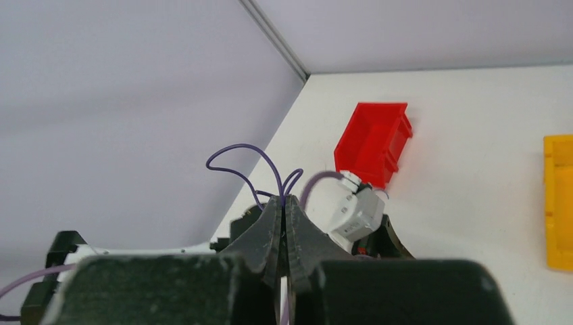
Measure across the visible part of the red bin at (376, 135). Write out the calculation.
Real size ≈ 13.1 cm
Opposite edges: (346, 126), (402, 149)
Size in the image = sqrt((402 - 346)^2 + (149 - 126)^2) = 61 px
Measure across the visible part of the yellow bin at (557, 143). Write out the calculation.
Real size ≈ 18.3 cm
Opposite edges: (558, 135), (558, 269)
Size in the image = 269 - 135 = 134 px
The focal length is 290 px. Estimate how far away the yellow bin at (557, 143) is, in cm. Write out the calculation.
Distance from the camera = focal length * real size / size in the image = 290 * 18.3 / 134 = 39.6 cm
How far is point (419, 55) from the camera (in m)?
0.706
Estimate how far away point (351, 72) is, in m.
0.886
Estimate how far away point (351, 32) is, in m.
0.755
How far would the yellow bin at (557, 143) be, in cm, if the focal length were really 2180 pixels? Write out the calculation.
Distance from the camera = focal length * real size / size in the image = 2180 * 18.3 / 134 = 297.7 cm
